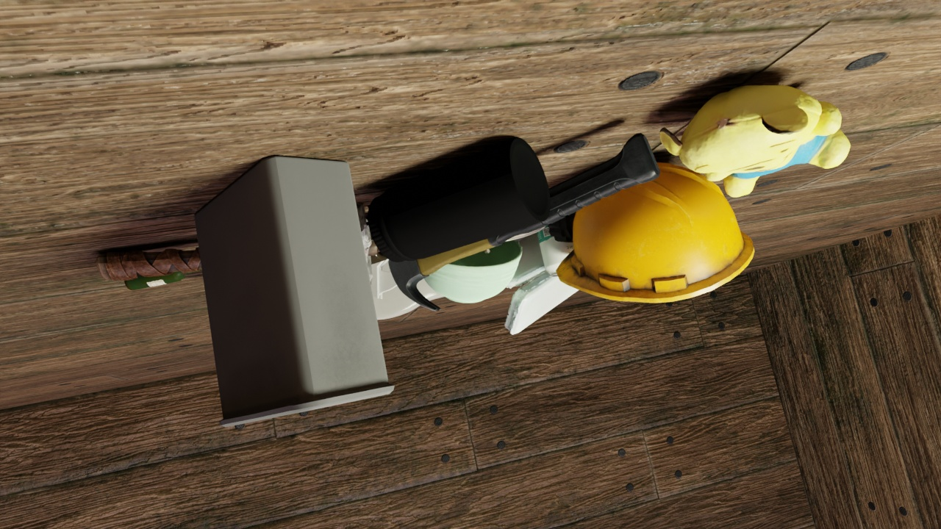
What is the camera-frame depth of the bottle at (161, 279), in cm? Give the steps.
Edges: (124, 283), (190, 273)
True size across the view ≈ 8.6 cm
Size in the image = √((190 − 124)² + (283 − 273)²) = 67 px
Focal length ≈ 670 px
Depth = focal length × true size / size in the image = 670 × 8.6 / 67 = 86.0 cm
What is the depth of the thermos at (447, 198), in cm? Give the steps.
Edges: (373, 238), (543, 170)
True size across the view ≈ 19.4 cm
Size in the image = √((543 − 373)² + (238 − 170)²) = 183 px
Depth = focal length × true size / size in the image = 670 × 19.4 / 183 = 71.0 cm
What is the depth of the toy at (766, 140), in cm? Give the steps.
Edges: (680, 161), (840, 110)
True size across the view ≈ 17.0 cm
Size in the image = √((840 − 680)² + (161 − 110)²) = 168 px
Depth = focal length × true size / size in the image = 670 × 17.0 / 168 = 67.8 cm
